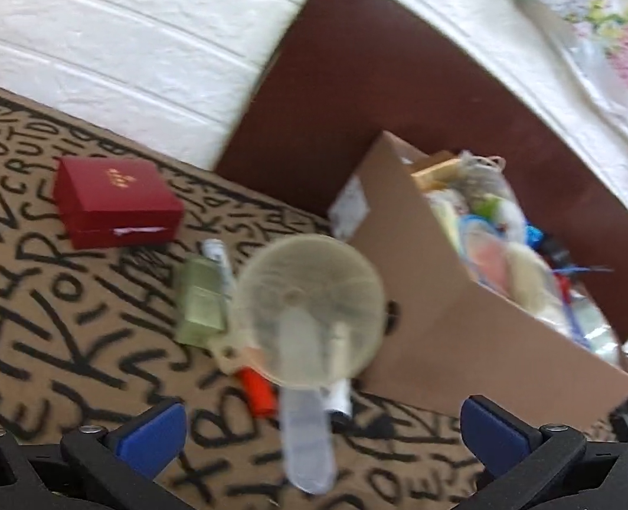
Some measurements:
Operator: Depth to the spot at pixel [295, 38], please. [centimetres] Answer in a sentence.
Robot: The image puts the spot at pixel [295, 38] at a depth of 40.2 cm.
Operator: Out of the spot at pixel [132, 33] and the red box at [116, 200], which one is the farther away? Answer in a sentence.
Robot: Of the two, the spot at pixel [132, 33] and the red box at [116, 200], the farther is the spot at pixel [132, 33].
Operator: Check which of the spot at pixel [284, 268] and the spot at pixel [64, 15] is farther from the camera. Answer in a sentence.
Robot: Between the spot at pixel [284, 268] and the spot at pixel [64, 15], the more distant from the lens is the spot at pixel [64, 15].
